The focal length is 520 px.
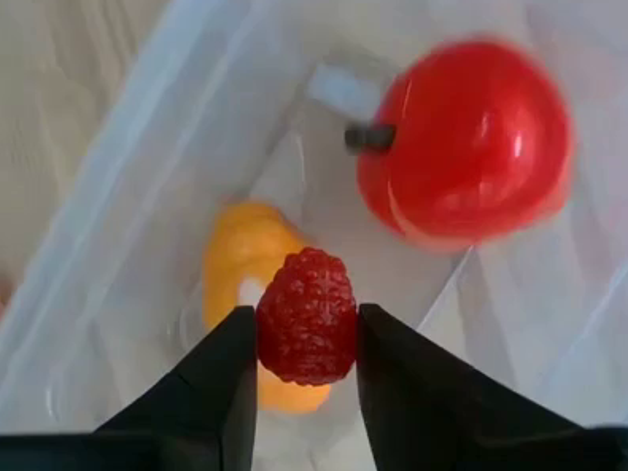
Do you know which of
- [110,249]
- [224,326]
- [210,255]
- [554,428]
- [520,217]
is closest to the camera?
[554,428]

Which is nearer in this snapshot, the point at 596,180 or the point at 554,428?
the point at 554,428

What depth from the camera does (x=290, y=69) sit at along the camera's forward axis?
0.184 m

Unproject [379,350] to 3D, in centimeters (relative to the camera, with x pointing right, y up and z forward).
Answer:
(1.1, -1.9, 8.7)

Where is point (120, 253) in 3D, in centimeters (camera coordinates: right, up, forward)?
(-7.3, -0.7, 18.9)

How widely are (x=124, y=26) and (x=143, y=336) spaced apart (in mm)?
115

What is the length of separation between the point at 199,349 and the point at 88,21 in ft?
0.506

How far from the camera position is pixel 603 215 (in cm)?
18.7

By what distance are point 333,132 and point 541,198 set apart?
0.239 feet

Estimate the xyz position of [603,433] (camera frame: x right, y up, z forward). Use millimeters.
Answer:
(22, -15, 41)

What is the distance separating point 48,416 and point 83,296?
51 mm

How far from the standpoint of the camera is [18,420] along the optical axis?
195mm

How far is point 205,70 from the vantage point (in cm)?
18.4

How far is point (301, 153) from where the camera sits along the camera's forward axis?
7.31 inches

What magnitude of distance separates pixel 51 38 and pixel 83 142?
4.0cm

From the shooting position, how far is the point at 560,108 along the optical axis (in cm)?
13.2

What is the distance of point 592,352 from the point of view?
190 millimetres

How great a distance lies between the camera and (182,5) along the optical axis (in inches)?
7.18

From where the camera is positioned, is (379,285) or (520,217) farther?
(379,285)

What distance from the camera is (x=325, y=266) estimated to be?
10.5 cm

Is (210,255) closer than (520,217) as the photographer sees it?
No

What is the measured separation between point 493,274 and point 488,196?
0.058 metres

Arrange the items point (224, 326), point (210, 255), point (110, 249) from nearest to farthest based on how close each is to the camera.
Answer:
point (224, 326)
point (210, 255)
point (110, 249)
